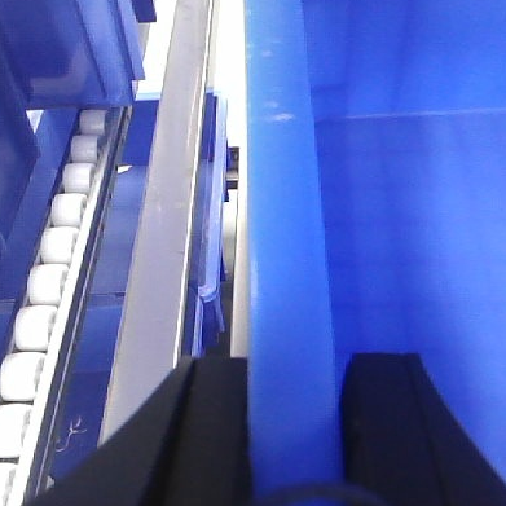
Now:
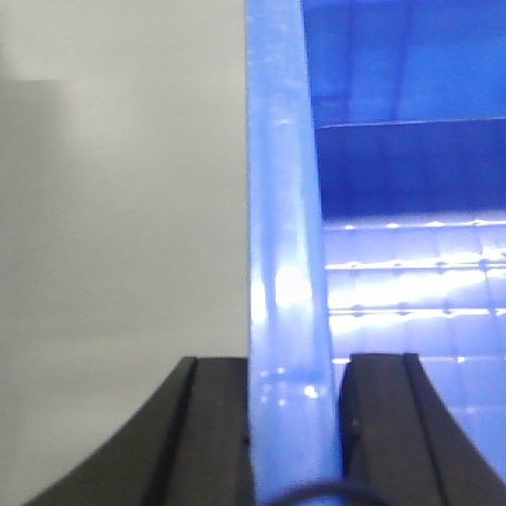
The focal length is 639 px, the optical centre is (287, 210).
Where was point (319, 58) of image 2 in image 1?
[317, 56]
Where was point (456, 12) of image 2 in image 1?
[455, 8]
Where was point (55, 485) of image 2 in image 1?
on the gripper
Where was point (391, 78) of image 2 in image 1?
[390, 75]
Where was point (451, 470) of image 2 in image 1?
on the gripper
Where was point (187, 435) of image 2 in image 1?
on the gripper
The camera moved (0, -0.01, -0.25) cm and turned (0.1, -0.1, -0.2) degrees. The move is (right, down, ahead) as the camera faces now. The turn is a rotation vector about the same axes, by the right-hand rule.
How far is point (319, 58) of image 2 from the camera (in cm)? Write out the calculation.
In image 1: (317, 56)
Lens distortion: small
Corrected for the turn = (317, 56) rotated by (-0.1, 0.1, 0.2) degrees = (319, 57)
Disparity in y = 57 - 58 = -1 px, too small to triangulate
Estimated depth: about 31.7 cm
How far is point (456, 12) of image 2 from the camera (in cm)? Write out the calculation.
In image 1: (455, 8)
Lens distortion: small
Corrected for the turn = (455, 8) rotated by (-0.1, 0.1, 0.2) degrees = (457, 10)
Disparity in y = 10 - 12 = -2 px, too small to triangulate
Estimated depth: about 28.7 cm
